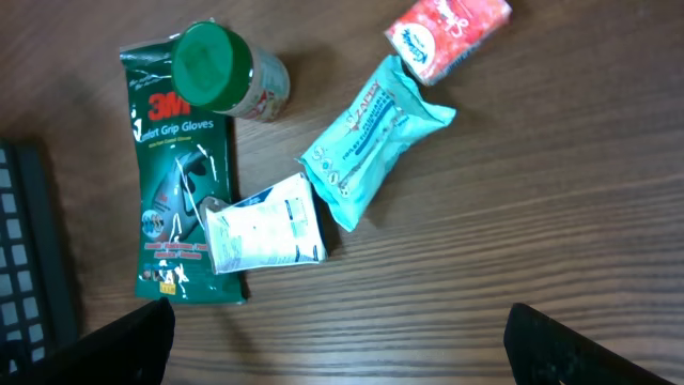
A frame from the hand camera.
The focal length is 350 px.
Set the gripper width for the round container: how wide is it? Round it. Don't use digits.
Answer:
six centimetres
